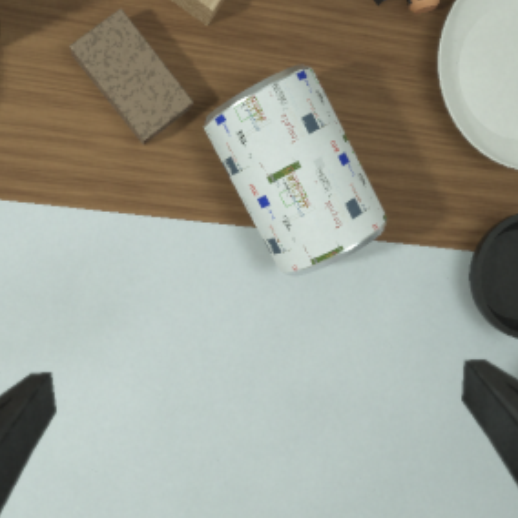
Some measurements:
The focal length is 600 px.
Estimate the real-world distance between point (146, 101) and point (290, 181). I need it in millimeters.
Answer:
105 mm.
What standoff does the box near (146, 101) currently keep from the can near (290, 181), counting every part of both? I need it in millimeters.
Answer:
14 mm.
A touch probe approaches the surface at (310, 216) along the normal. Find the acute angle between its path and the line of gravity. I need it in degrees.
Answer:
22°.
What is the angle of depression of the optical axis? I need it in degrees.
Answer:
77°.
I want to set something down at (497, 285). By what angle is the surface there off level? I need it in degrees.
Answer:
0°.
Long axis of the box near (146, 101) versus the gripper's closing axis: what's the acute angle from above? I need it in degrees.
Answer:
53°.
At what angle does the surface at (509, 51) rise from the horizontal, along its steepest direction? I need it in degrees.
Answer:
0°.
